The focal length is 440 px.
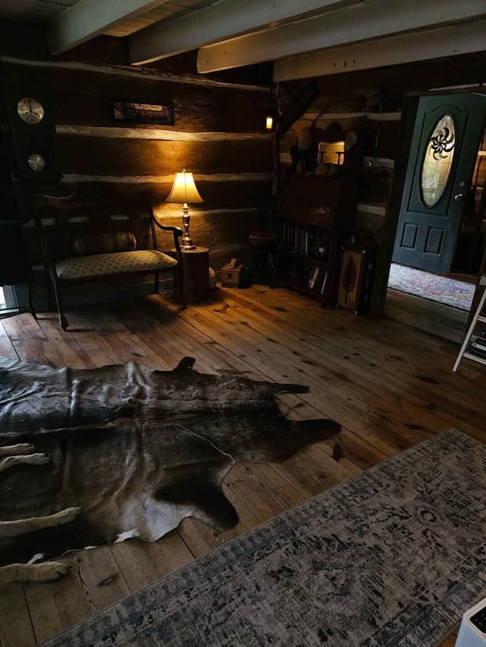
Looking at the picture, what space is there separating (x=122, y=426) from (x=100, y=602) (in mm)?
1015

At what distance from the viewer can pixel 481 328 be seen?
331 centimetres

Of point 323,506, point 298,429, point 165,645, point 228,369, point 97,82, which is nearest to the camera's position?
point 165,645

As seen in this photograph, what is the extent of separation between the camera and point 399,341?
12.1 feet

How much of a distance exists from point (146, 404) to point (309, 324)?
1.85m

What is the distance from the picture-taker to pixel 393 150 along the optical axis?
3836 mm

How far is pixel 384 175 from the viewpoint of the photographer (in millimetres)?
3977

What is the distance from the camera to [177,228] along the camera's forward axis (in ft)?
14.4

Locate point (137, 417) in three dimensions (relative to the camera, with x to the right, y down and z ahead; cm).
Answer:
(-61, 54, 252)

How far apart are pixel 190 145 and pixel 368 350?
2.70 meters

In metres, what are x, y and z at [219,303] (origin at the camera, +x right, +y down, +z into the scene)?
(-0.23, -0.20, 4.43)

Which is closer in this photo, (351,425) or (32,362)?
(351,425)

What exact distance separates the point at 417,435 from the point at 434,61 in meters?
2.85

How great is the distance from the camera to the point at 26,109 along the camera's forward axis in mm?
3494

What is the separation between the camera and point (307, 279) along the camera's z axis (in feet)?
15.5

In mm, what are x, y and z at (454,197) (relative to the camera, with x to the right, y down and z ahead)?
(2543, -1515, 5285)

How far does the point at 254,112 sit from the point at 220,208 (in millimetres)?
1073

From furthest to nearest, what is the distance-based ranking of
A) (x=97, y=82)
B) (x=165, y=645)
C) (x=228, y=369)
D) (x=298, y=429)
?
(x=97, y=82), (x=228, y=369), (x=298, y=429), (x=165, y=645)

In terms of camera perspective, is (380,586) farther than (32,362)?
No

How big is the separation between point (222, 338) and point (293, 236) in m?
1.63

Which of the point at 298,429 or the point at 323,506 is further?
the point at 298,429

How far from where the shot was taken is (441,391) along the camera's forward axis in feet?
9.55

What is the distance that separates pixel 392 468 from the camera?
7.09 feet
